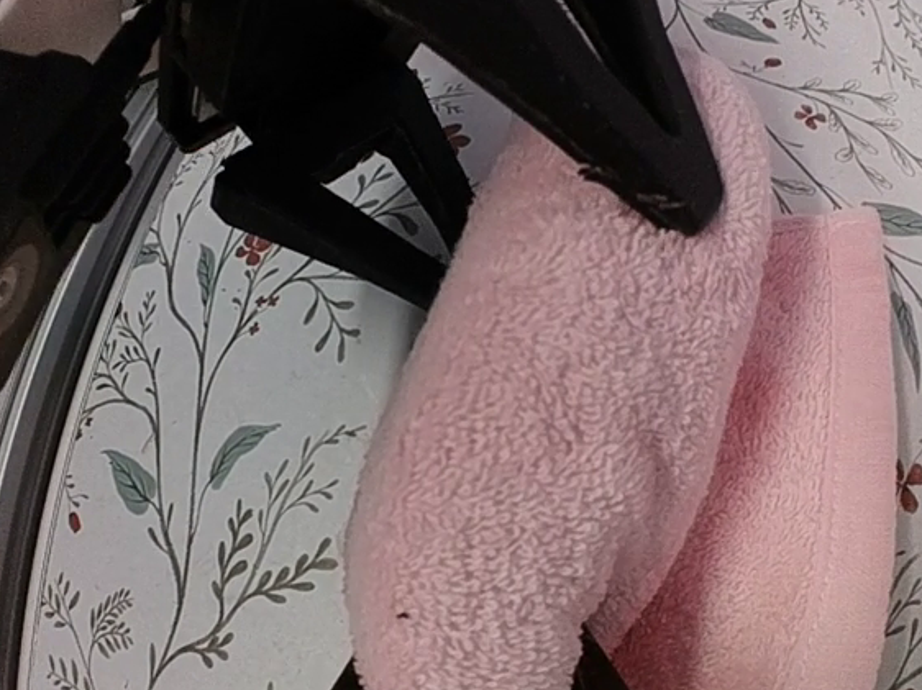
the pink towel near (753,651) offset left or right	2 in right.
